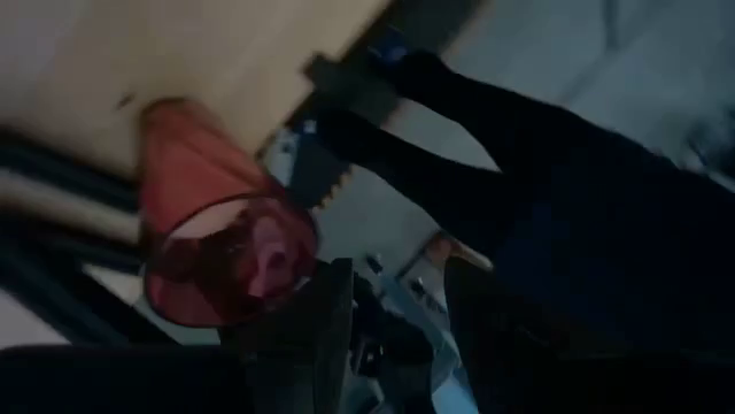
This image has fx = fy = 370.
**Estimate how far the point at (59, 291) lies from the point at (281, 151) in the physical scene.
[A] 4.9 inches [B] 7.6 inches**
[B]

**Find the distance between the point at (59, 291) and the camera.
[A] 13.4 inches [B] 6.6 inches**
[B]

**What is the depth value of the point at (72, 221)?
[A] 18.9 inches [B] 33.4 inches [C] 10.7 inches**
[C]

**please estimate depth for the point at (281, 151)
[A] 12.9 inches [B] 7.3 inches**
[A]

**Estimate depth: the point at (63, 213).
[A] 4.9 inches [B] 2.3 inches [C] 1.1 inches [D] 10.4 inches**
[D]

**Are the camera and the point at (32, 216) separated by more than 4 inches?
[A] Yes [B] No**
[A]

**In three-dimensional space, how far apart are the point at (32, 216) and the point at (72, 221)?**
0.9 inches

